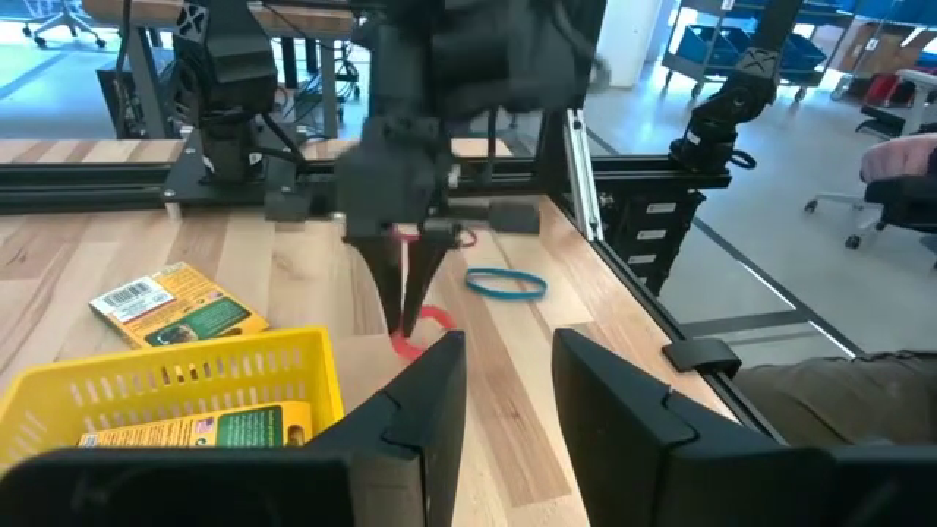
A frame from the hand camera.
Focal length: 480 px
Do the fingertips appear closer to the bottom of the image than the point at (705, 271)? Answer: Yes.
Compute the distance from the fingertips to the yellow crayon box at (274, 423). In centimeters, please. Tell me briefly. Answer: Looks like 20.8 centimeters.
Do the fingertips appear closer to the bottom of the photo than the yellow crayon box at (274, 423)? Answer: No.
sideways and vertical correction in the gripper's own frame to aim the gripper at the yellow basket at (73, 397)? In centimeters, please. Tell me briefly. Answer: Shift 22.3 centimeters to the left and 9.5 centimeters down.
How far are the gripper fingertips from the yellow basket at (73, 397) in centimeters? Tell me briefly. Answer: My estimate: 26.8 centimeters.
